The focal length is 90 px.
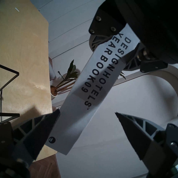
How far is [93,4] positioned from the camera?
1.61m

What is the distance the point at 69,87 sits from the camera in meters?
1.49

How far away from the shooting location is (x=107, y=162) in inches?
37.83

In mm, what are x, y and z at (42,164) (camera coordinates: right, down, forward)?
(-588, 969, 919)

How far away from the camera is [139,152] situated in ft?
0.22

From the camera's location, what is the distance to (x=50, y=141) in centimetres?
11.5

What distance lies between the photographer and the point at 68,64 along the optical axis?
1954mm

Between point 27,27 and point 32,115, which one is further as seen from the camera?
point 27,27

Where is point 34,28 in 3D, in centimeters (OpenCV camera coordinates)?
(-41.1, -45.7, 57.3)

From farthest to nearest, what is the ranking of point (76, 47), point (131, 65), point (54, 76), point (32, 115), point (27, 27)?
point (76, 47) > point (54, 76) > point (27, 27) > point (32, 115) > point (131, 65)

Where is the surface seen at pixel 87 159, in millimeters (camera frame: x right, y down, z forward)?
(-19, 933, 1044)

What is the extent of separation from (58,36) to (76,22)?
58.0 centimetres

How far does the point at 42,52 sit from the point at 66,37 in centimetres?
176.2

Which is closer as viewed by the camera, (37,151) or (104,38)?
(37,151)

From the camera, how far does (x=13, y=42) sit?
355 mm

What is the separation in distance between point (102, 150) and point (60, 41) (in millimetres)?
2347

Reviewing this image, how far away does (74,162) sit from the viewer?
1078 mm

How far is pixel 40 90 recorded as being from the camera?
44.5 cm

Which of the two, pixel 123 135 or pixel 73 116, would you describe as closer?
pixel 73 116

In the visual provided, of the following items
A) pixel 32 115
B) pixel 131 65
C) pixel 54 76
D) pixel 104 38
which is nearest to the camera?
pixel 104 38

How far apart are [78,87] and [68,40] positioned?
2181mm

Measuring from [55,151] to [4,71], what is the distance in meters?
0.41

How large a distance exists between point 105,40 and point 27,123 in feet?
0.38
